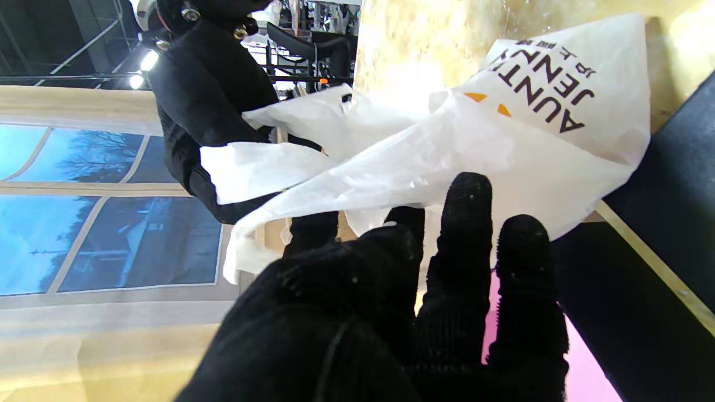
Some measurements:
For the spot at column 25, row 113 versus the spot at column 106, row 252, the deeper object is the spot at column 25, row 113.
In this image, the depth of the spot at column 112, row 376 is roughly 15.5in.
The spot at column 652, row 259 has a depth from the camera of 6.9in.
The spot at column 195, row 259 has a depth from the camera of 21.8in.
